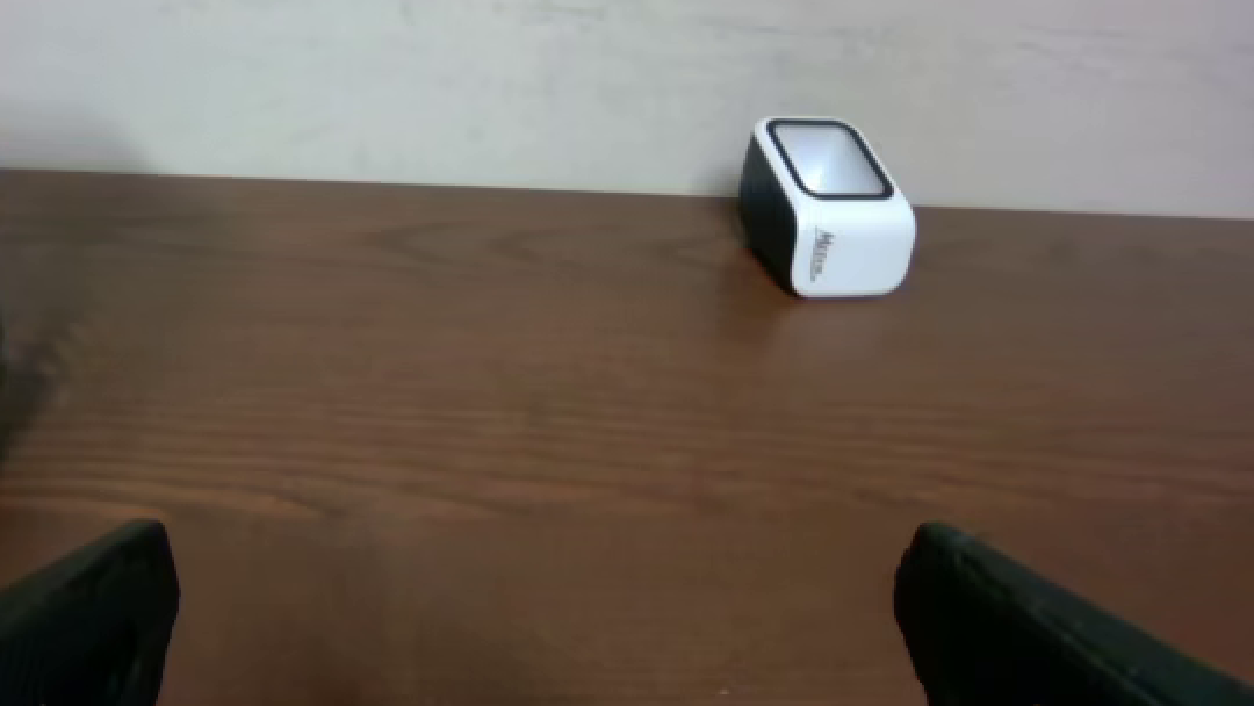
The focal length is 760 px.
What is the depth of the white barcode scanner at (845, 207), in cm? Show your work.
Real span: about 11.3 cm
Endpoints: (741, 207), (909, 207)
Span in pixels = 909 - 741 = 168 px
Depth = focal length * real span / span in pixels = 760 * 11.3 / 168 = 51.1 cm
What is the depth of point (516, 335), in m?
0.435
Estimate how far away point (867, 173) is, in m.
0.510
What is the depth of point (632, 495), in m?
0.335
